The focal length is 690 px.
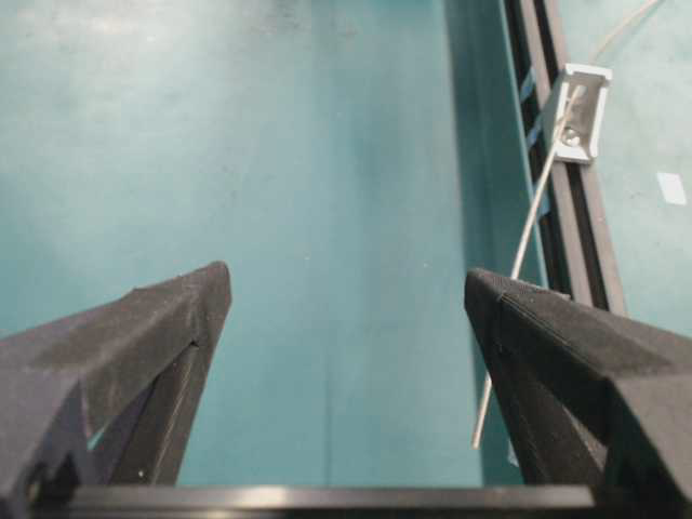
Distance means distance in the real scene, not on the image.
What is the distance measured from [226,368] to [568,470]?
0.540ft

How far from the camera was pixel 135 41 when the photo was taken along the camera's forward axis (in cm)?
34.1

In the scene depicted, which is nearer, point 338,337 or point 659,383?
point 659,383

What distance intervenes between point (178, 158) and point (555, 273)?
166mm

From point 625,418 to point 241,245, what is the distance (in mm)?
209

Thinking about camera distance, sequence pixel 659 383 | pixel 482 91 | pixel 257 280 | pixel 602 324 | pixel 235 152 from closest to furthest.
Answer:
pixel 659 383
pixel 602 324
pixel 257 280
pixel 235 152
pixel 482 91

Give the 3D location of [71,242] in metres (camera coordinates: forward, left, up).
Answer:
(0.275, 0.105, 0.005)

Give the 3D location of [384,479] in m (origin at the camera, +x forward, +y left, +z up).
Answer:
(0.239, -0.017, -0.078)

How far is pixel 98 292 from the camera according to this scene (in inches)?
10.38

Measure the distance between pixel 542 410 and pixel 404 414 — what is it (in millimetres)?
137

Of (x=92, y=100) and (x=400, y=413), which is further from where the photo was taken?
(x=92, y=100)

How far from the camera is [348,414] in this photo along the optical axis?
0.818 ft

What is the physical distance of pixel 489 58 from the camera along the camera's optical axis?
0.37 m

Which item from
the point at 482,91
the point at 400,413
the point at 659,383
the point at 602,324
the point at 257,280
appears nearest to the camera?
the point at 659,383

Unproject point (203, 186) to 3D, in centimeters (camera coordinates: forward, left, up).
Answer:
(29.8, 5.7, 3.0)

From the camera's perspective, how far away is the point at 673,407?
88 mm

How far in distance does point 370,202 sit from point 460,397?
94mm

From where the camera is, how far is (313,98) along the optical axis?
13.16 inches

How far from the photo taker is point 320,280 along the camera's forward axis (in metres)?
0.28

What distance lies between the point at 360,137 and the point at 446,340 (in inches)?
4.26

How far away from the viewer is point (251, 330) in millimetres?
263

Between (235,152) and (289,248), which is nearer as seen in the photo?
(289,248)

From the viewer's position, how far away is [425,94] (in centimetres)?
34.6
